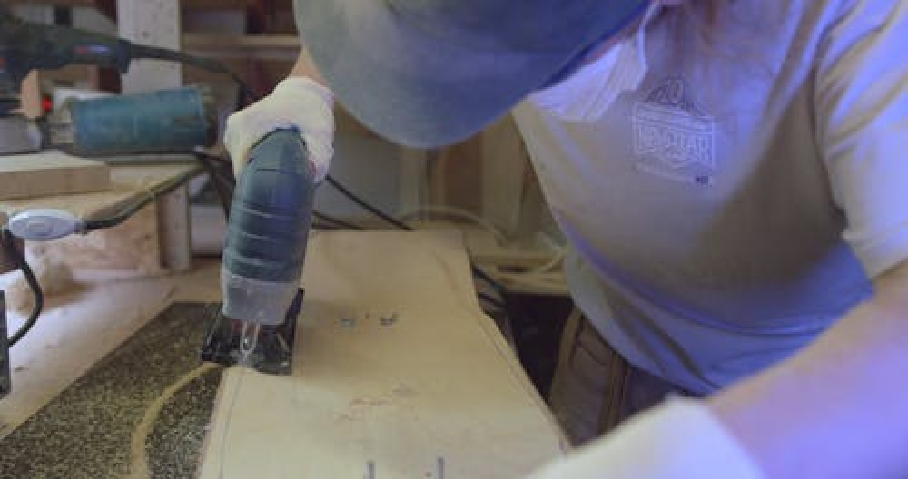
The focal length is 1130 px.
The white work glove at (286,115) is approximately 9.7 centimeters in width.
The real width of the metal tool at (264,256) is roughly 6.2 centimeters.
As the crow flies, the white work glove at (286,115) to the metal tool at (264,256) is 15.9 centimeters.
